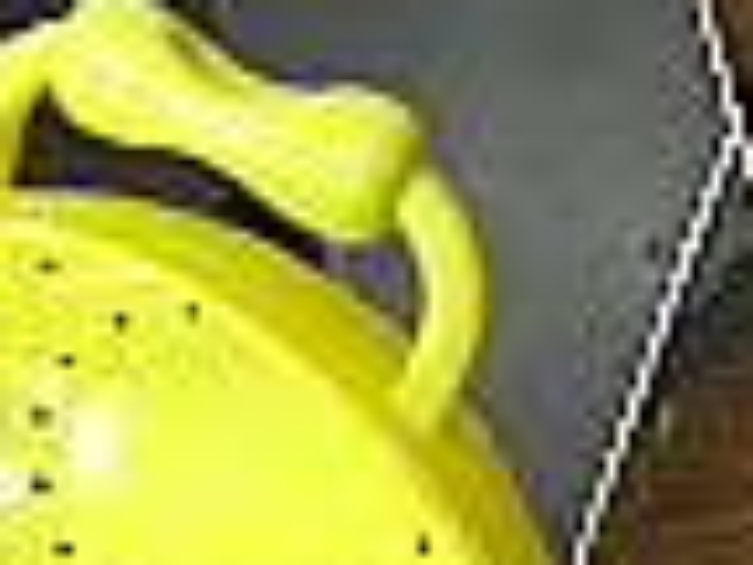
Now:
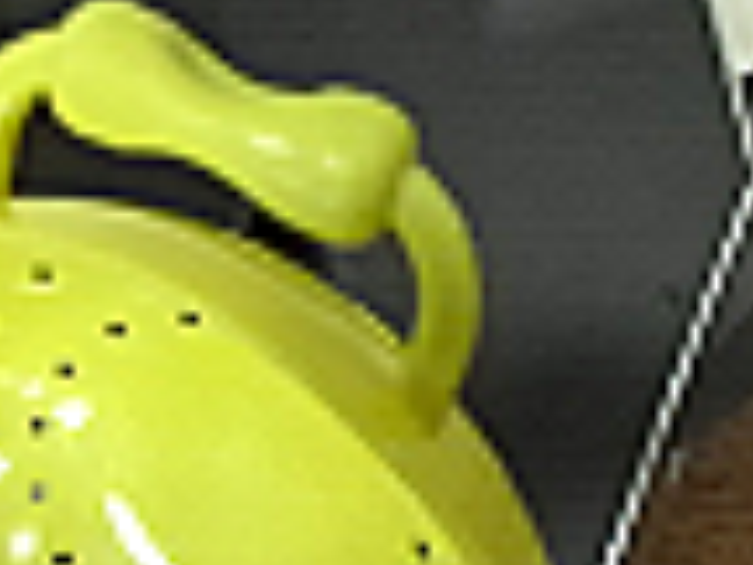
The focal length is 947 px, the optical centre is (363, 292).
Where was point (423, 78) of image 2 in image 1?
[411, 41]
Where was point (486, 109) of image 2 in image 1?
[470, 69]
